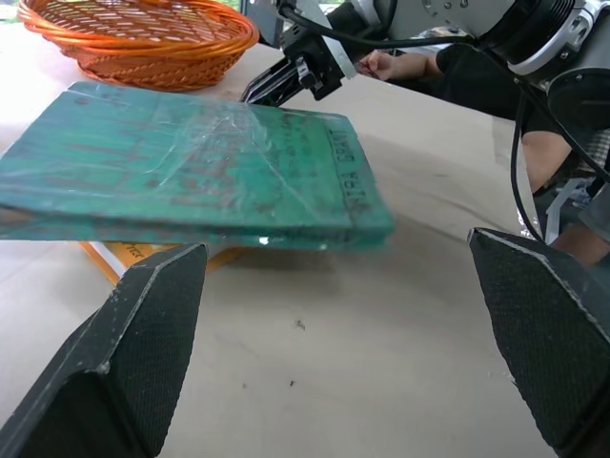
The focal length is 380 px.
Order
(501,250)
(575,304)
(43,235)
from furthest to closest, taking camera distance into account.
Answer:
(43,235) > (501,250) > (575,304)

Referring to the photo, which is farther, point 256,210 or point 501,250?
point 256,210

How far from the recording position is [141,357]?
6.4 cm

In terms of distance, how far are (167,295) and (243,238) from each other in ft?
0.44

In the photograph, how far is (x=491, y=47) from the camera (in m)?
0.27

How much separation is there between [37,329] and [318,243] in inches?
6.21

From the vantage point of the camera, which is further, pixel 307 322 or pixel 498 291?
pixel 307 322

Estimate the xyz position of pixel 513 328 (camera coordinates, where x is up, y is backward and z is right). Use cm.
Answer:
(-2.1, -8.1, 4.5)

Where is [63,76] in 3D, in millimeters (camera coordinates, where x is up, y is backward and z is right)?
(180, -434, -283)

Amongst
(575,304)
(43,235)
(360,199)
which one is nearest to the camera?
(575,304)

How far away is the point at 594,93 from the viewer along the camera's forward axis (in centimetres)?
25.0

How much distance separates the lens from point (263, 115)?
306 millimetres

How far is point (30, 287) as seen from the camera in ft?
0.71

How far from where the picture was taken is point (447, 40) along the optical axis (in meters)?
0.26

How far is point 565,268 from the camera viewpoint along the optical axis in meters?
0.07

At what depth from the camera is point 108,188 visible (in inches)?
8.10

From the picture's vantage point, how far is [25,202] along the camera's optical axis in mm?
184

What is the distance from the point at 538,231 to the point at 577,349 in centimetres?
34.0

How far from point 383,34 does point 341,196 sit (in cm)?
15.0

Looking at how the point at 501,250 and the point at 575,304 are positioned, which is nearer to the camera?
the point at 575,304

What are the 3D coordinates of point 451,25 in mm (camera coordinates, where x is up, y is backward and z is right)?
(147, -265, 104)

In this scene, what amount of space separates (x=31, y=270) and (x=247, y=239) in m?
0.14
